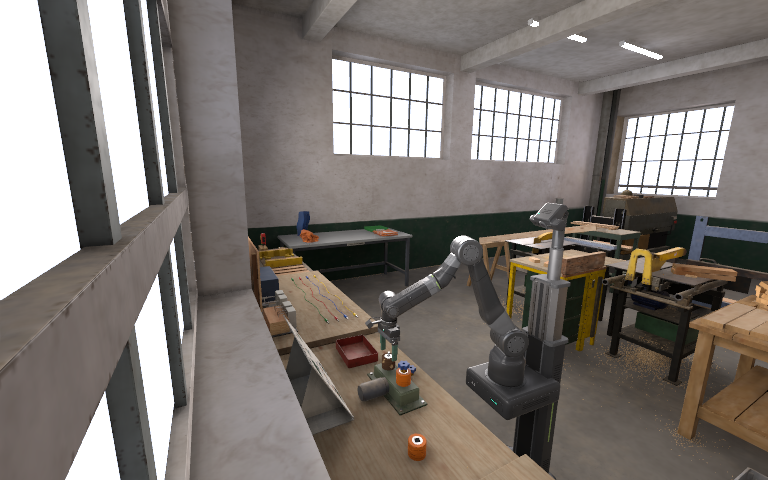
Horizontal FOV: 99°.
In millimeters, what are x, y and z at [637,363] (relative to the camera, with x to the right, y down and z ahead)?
(2336, 1138, 3041)

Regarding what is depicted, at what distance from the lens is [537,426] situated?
4.836 ft

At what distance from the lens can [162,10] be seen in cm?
84.1

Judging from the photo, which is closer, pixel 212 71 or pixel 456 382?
pixel 212 71

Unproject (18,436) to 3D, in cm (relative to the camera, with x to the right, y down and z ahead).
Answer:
(-11.0, 5.9, 9.9)

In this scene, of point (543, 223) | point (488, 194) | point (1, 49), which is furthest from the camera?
point (488, 194)

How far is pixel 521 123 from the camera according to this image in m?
6.957

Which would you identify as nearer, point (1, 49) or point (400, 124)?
point (1, 49)

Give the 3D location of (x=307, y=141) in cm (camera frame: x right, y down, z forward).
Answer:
(-109.4, -140.9, 472.1)

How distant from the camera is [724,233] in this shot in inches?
148.89

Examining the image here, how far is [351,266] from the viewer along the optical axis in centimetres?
531.0

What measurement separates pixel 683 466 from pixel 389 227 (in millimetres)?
4317

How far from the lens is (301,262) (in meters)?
3.219

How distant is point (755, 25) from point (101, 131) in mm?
7244

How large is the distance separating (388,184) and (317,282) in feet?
10.506

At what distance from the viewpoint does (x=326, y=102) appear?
186.96 inches

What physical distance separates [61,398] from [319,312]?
193.8cm

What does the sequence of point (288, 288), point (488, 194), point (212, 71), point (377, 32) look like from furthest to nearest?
1. point (488, 194)
2. point (377, 32)
3. point (288, 288)
4. point (212, 71)

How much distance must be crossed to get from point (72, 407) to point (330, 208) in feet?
16.419

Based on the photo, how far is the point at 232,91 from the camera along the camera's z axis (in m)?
1.243

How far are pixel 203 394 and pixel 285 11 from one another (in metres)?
4.832

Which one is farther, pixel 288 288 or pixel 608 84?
pixel 608 84

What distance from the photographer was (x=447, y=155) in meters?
6.007
